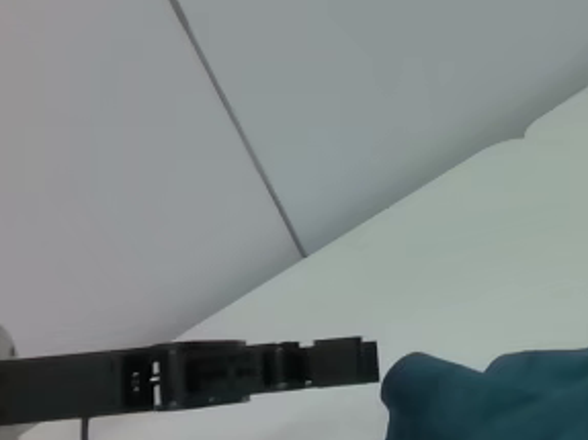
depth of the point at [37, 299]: 84.2 centimeters.
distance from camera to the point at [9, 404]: 47.3 centimeters.
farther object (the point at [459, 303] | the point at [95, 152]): The point at [95, 152].
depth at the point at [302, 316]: 78.8 centimeters.
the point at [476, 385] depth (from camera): 57.1 centimeters.
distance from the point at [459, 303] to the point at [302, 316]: 13.1 centimeters.
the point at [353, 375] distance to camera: 52.5 centimeters.
